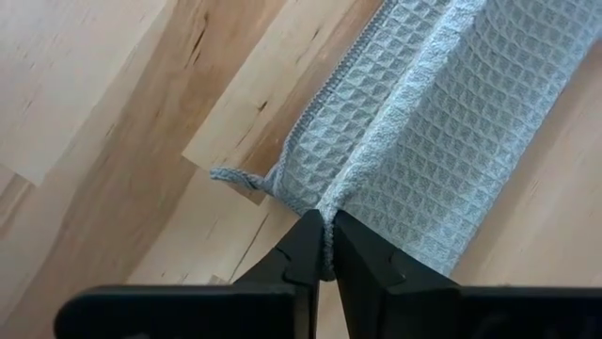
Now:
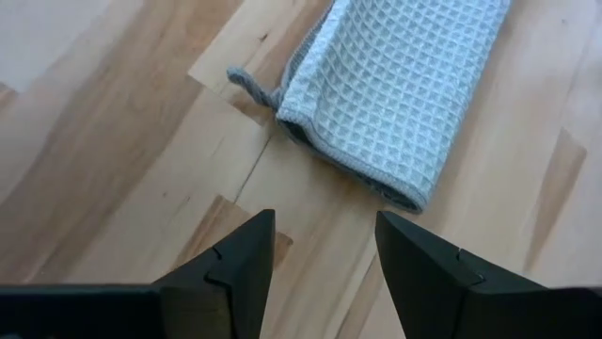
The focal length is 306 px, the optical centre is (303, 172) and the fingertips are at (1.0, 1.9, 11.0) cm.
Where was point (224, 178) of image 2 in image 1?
[219, 257]
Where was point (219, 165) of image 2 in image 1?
[215, 243]
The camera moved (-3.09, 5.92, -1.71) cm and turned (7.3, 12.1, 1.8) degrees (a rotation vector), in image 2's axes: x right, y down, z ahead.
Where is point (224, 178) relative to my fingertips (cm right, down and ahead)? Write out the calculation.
Match in image 1: (219, 257)
Lens distortion: small
Corrected for the turn = (219, 257) rotated by (-7.3, -12.1, -1.8) degrees = (142, 315)
Shift in y = 315 - 178 = 137 px
Pixels from centre = 315 - 172 = 143 px
Depth = (focal length * move down - pixels from centre * move ahead) / shift = (306 * 5.92 - 143 * (-1.71)) / 137 = (1811.52 - (-244.53)) / 137 = 2056.05 / 137 = 15.0 cm
Right of the camera = (x - centre x) * depth / focal length = (224 - 303) * 15.0 / 306 = -3.9 cm
Down from the camera = (y - centre y) * depth / focal length = (178 - 172) * 15.0 / 306 = 0.3 cm
Offset = (right, down, depth) - fingertips = (-3.9, 0.3, 15.0) - (1.0, 1.9, 11.0) = (-4.9, -1.6, 4.0) cm
Is that point where the fingertips would close? no
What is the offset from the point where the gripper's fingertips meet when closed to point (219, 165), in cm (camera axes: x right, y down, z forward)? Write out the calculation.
Match in image 1: (215, 243)
Lens distortion: small
Corrected for the turn = (215, 243) rotated by (-7.3, -12.1, -1.8) degrees = (137, 299)
Shift in y = 299 - 165 = 134 px
Pixels from centre = 299 - 172 = 127 px
Depth = (focal length * move down - pixels from centre * move ahead) / shift = (306 * 5.92 - 127 * (-1.71)) / 134 = (1811.52 - (-217.17)) / 134 = 2028.69 / 134 = 15.1 cm
Right of the camera = (x - centre x) * depth / focal length = (219 - 303) * 15.1 / 306 = -4.1 cm
Down from the camera = (y - centre y) * depth / focal length = (165 - 172) * 15.1 / 306 = -0.3 cm
Offset = (right, down, depth) - fingertips = (-4.1, -0.3, 15.1) - (1.0, 1.9, 11.0) = (-5.1, -2.2, 4.1) cm
Is that point where the fingertips would close? no
